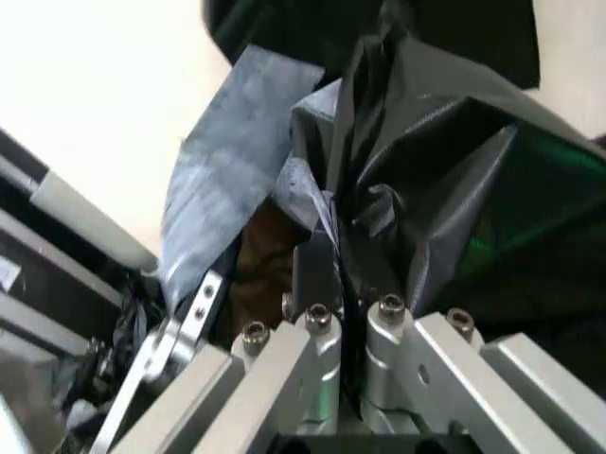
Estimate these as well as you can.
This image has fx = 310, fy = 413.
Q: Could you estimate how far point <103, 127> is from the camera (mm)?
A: Approximately 526 mm.
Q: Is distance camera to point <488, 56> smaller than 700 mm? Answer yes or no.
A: yes
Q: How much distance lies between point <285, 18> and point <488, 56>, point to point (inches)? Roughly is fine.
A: approx 9 in
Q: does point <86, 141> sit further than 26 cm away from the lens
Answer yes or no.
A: yes
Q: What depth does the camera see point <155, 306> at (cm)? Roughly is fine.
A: 99 cm.
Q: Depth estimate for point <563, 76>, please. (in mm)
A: It's about 367 mm away.
